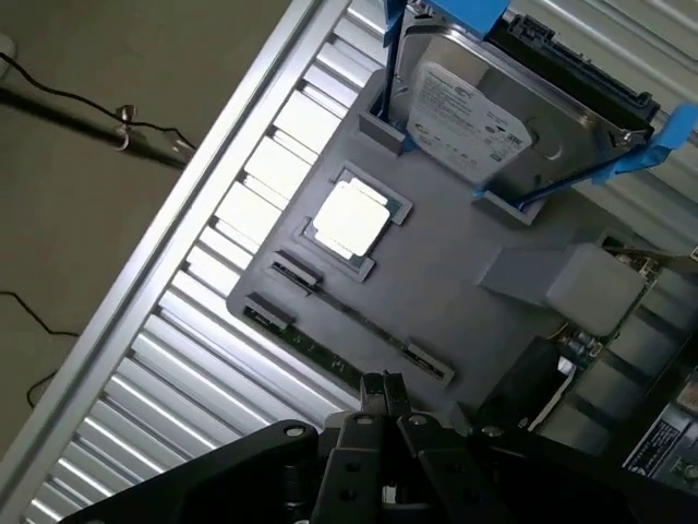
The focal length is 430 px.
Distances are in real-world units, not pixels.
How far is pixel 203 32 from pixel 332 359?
1.12m

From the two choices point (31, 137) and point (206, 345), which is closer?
point (206, 345)

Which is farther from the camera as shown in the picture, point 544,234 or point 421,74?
point 544,234

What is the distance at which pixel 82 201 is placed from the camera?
1190 millimetres

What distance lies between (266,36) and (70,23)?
1.815 ft

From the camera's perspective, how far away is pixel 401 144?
10.84 inches

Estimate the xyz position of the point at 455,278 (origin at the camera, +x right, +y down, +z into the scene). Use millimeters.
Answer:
(75, 8, 301)

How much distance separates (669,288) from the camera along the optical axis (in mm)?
300

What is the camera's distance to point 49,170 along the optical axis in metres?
1.20

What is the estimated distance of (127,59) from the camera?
1.14 meters

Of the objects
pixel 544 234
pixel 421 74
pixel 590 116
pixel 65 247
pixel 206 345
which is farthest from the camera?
pixel 65 247

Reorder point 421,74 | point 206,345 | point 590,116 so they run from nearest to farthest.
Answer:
point 590,116, point 421,74, point 206,345

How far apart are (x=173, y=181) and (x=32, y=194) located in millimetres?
425

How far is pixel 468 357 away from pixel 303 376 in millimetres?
120

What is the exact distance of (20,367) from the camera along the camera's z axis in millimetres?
1224

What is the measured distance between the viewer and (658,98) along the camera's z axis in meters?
0.30

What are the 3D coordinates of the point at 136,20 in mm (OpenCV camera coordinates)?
(-565, -659, 1135)

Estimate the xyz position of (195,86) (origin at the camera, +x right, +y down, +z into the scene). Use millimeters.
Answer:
(-399, -471, 1115)

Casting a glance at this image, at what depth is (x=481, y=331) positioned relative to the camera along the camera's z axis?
0.987 feet

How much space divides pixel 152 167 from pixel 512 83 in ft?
3.91

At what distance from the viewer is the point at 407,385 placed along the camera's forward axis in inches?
12.02

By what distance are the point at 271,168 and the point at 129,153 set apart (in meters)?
0.30

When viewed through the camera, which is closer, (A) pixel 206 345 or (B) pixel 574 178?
(B) pixel 574 178
